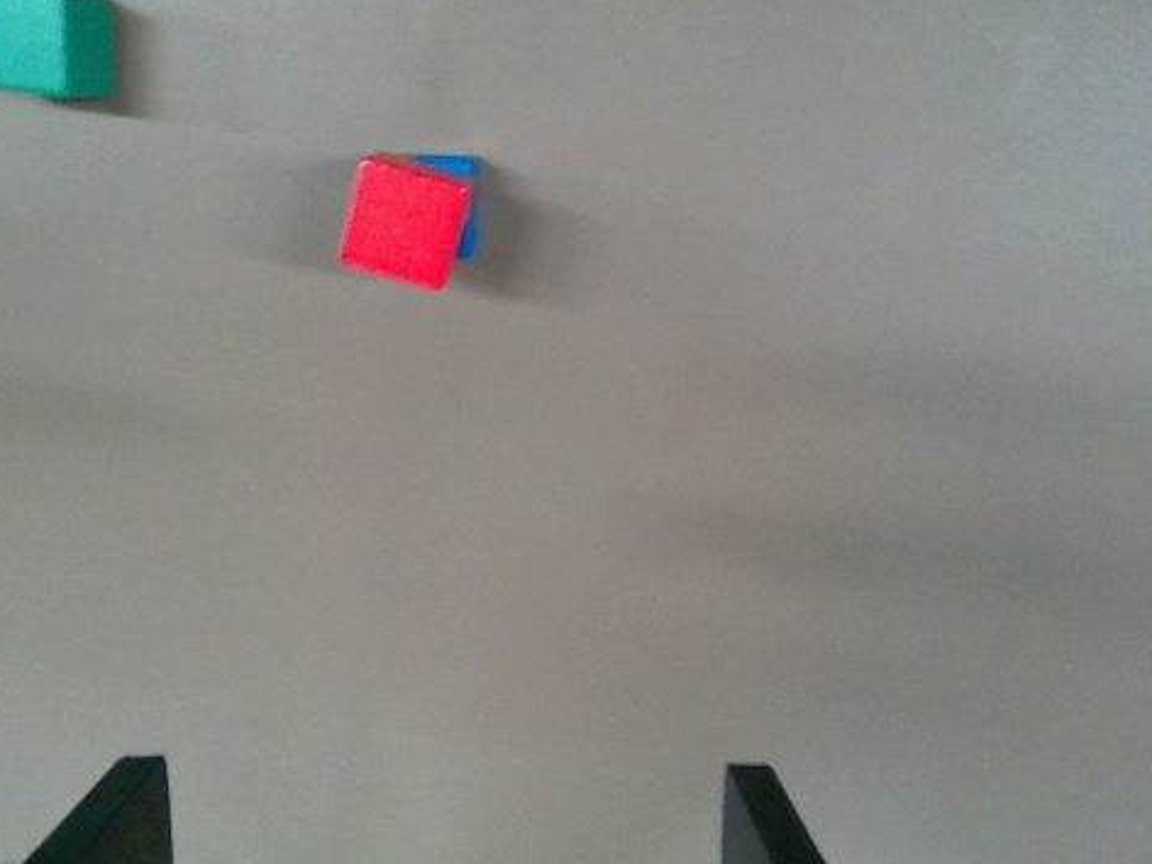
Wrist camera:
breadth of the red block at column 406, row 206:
5 centimeters
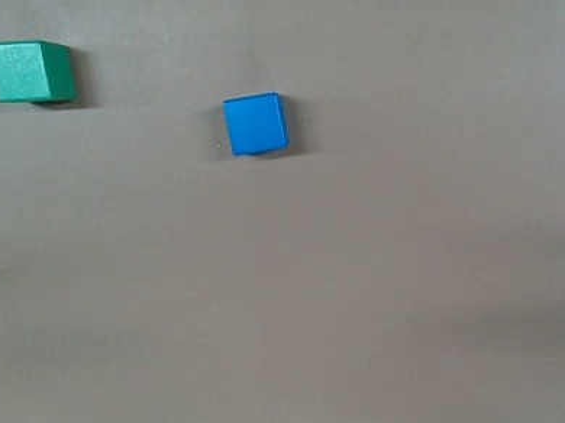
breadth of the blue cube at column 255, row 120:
5 centimeters
